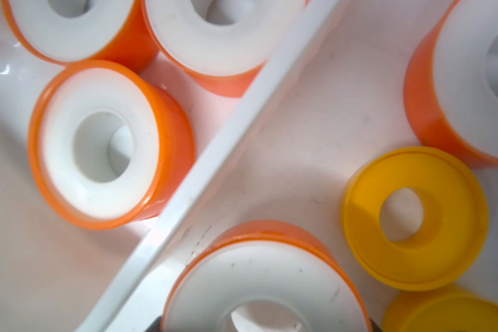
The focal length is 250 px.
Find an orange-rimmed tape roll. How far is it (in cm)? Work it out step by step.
Pixel: (97, 105)
Edges: (59, 214), (147, 83)
Apparent size = sqrt((147 - 59)^2 + (214 - 83)^2) = 158 px
Real size: about 7.1 cm
Depth = focal length * real size / apparent size = 250 * 7.1 / 158 = 11.2 cm
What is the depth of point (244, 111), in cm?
6.2
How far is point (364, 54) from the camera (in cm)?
11.9
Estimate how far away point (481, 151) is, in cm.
9.3
